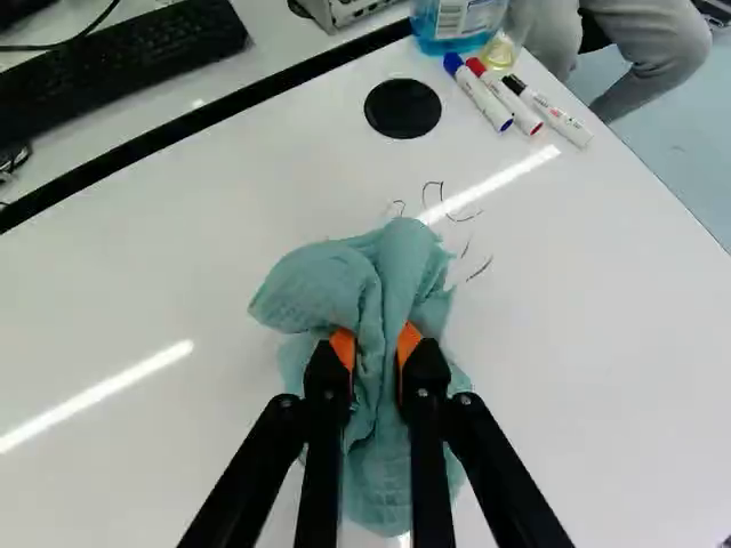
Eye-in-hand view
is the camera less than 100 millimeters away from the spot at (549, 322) no
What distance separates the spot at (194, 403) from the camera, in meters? 0.234 meters
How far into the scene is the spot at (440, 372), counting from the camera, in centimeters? 11.3 centimeters
